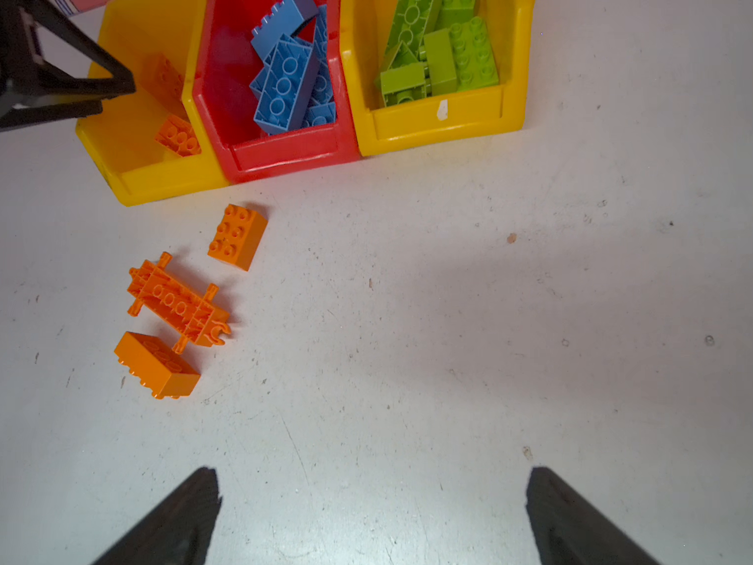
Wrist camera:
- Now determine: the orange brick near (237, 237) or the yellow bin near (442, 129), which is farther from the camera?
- The orange brick is further away.
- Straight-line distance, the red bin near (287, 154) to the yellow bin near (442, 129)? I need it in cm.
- Straight line: 12 cm.
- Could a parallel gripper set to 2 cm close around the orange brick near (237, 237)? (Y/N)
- N.
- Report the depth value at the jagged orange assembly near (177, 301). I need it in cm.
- I'd estimate 28 cm.
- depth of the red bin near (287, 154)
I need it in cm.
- The camera is 27 cm from the red bin near (287, 154).
